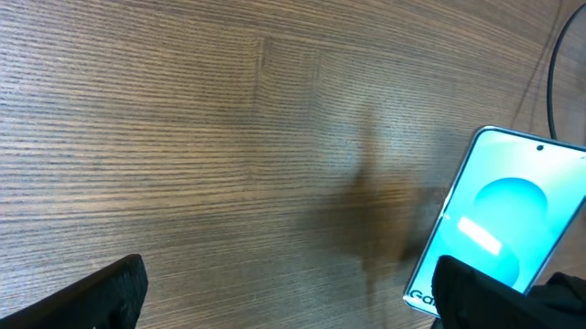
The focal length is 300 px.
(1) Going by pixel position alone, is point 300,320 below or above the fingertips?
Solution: Below
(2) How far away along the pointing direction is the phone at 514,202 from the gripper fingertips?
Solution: 73 millimetres
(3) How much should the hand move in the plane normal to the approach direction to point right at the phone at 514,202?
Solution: Right by 129 millimetres; down by 22 millimetres
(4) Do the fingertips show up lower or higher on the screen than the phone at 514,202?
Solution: Lower
